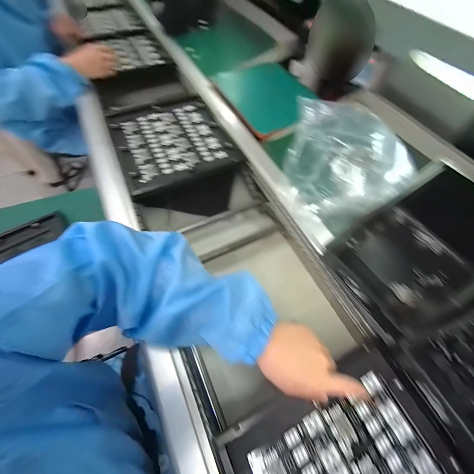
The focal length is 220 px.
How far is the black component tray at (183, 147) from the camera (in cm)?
57.1
